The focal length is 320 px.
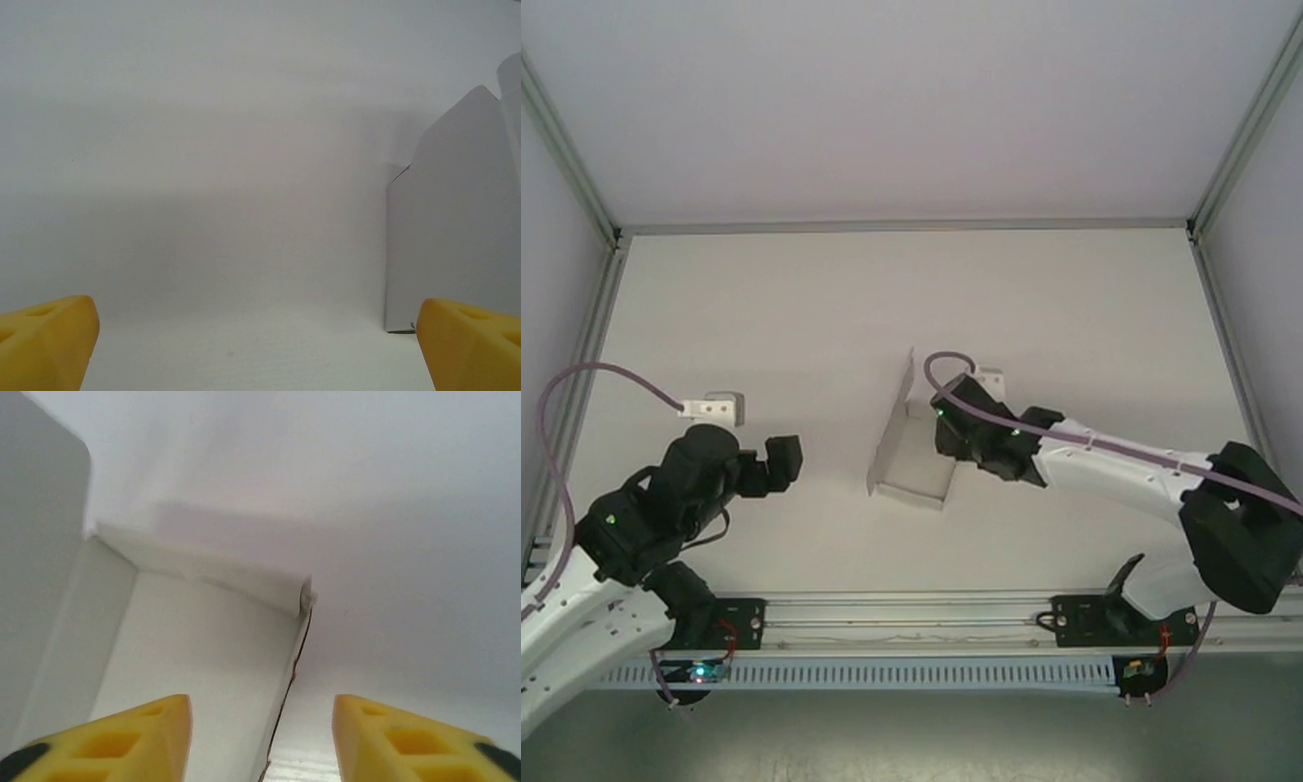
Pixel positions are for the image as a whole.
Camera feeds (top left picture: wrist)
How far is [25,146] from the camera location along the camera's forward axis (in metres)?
0.258

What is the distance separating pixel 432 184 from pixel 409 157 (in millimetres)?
125

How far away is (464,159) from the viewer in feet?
0.709

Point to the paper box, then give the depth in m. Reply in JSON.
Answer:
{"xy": [451, 244], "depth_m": 0.210}

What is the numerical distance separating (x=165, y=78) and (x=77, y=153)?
114 millimetres

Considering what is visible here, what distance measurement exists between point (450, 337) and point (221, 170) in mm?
239

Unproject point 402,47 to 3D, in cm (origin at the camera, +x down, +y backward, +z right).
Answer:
(-20.9, -44.8, 20.5)

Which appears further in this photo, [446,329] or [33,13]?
[33,13]

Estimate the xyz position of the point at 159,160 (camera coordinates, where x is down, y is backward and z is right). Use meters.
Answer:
(-0.031, -0.283, -0.087)

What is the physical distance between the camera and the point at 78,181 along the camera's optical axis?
0.258 m

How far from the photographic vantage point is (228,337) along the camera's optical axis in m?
0.237

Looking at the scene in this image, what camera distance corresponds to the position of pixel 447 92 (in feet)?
1.413

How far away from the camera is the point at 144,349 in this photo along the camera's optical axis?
0.221 meters

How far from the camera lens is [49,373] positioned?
0.241ft

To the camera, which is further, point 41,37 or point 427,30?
point 427,30

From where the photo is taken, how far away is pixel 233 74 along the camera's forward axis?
1.138 ft

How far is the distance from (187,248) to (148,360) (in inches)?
3.27

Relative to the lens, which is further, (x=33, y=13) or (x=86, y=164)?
(x=33, y=13)
